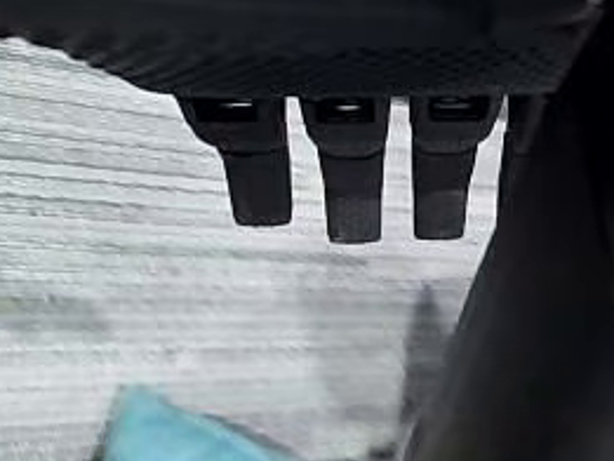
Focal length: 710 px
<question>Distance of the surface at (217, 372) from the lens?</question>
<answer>618 millimeters</answer>
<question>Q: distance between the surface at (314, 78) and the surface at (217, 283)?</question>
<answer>562 millimeters</answer>
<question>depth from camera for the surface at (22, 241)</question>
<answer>616 millimeters</answer>
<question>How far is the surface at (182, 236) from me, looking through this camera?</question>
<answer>645 millimeters</answer>
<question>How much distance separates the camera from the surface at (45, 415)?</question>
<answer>587 millimeters</answer>
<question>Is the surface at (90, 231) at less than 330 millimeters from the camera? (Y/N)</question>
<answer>N</answer>
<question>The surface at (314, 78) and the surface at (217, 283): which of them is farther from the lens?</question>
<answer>the surface at (217, 283)</answer>
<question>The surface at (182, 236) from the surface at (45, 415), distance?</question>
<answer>168 millimeters</answer>
